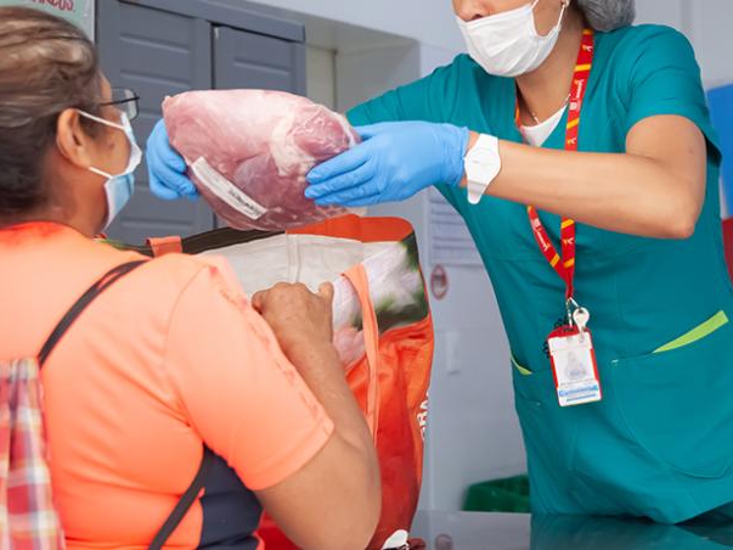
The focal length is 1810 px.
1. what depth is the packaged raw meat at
~6.6 ft.
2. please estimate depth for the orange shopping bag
~6.6 ft.
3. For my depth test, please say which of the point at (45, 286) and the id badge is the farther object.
The id badge.
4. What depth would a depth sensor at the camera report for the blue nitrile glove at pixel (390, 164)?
~7.1 ft.
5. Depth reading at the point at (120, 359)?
~5.4 ft.
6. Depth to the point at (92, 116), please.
~5.9 ft.
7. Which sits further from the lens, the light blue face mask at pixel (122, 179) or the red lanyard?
The red lanyard.
